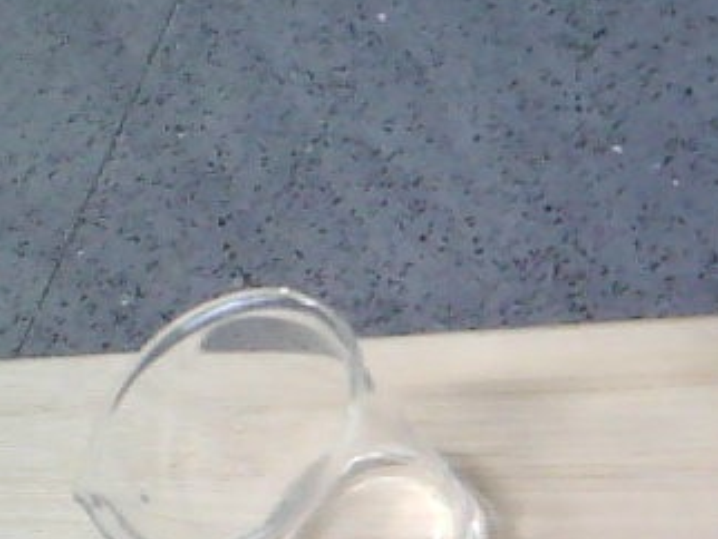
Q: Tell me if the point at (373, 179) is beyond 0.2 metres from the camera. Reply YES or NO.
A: YES
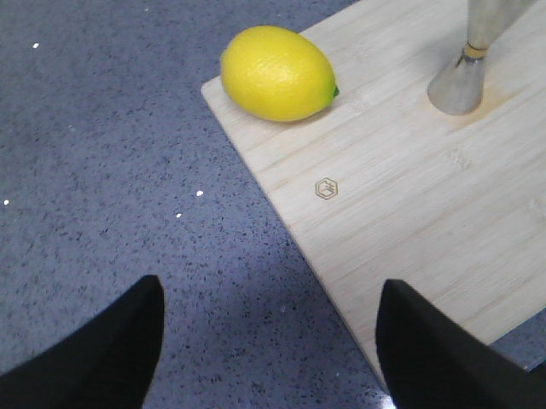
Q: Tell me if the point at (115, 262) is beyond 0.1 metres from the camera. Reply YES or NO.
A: YES
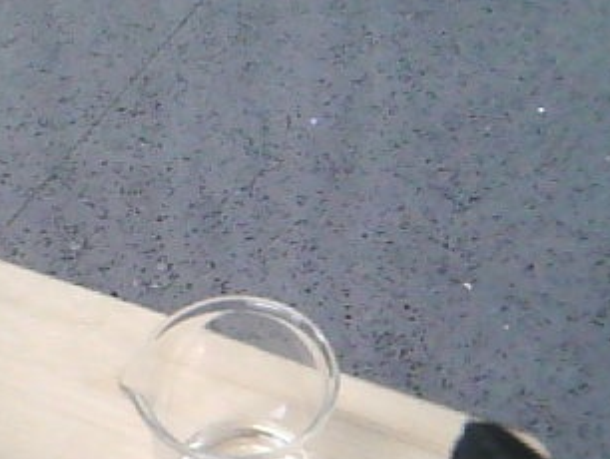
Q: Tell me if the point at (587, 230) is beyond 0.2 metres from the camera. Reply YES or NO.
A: YES
